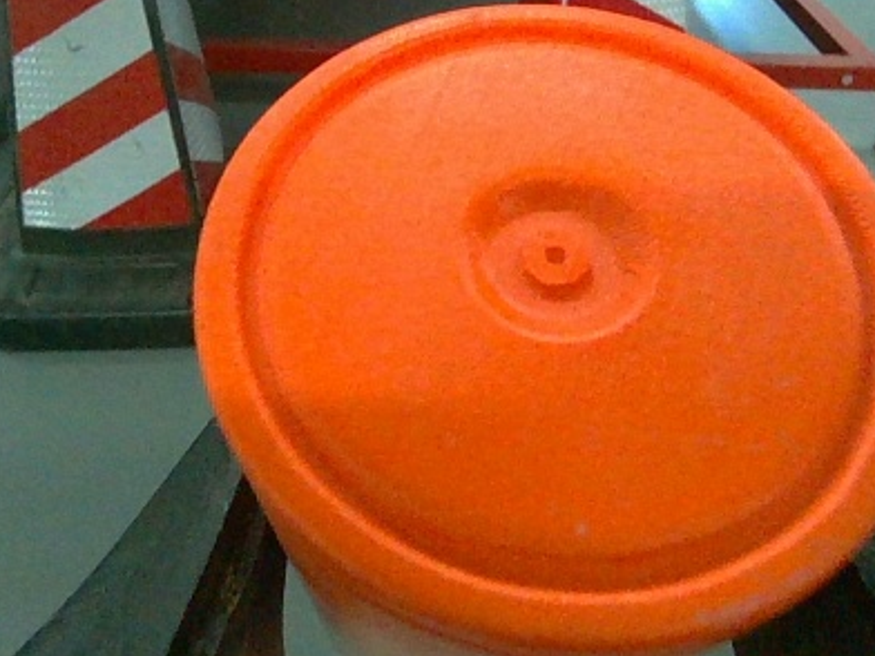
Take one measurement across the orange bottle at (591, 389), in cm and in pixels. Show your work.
Actual size ≈ 4.8 cm
Edges: (406, 24), (720, 641)
Apparent size = √((720 − 406)² + (641 − 24)²) = 692 px
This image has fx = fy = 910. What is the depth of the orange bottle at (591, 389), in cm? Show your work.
Distance from the camera = focal length × actual size / apparent size = 910 × 4.8 / 692 = 6.3 cm
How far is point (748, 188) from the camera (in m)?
0.064
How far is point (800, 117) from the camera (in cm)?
6.5
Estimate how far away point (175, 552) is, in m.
0.070
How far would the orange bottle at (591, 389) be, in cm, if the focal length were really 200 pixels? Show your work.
Distance from the camera = focal length × actual size / apparent size = 200 × 4.8 / 692 = 1.4 cm
